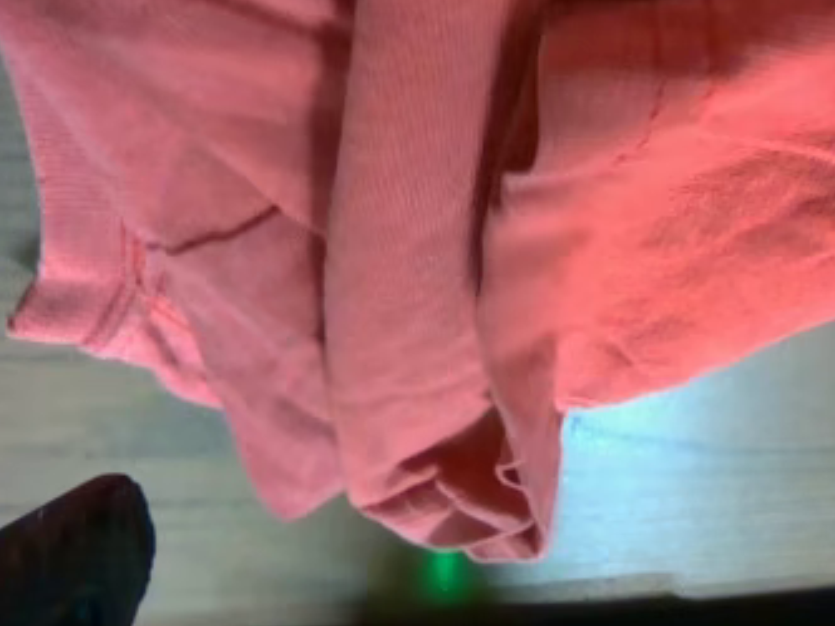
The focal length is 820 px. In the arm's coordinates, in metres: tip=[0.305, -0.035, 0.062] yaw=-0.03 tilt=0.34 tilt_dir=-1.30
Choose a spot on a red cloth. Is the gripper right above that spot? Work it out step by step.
Red cloth: at (554, 74)
Spot straight below the gripper: (505, 295)
Error right in the image: about 0.006 m
Error up in the image: about 0.040 m
Image right, in the arm's axes = (cos(yaw), sin(yaw)) = (cos(-0.03), sin(-0.03)) = (1.000, -0.030)
Image up, in the arm's axes = (-sin(yaw), cos(yaw)) = (0.030, 1.000)
Move = error right * image right + error up * image up = 0.006 * (1.000, -0.030) + 0.040 * (0.030, 1.000) = (0.007, 0.040) m
Target = tip + move = (0.305, -0.035) + (0.007, 0.040) = (0.312, 0.005) m
Length of the move = sqrt(0.007^2 + 0.040^2) = 0.041 m
Lined up (within 0.02 m)? 0.041 >= 0.02, so no
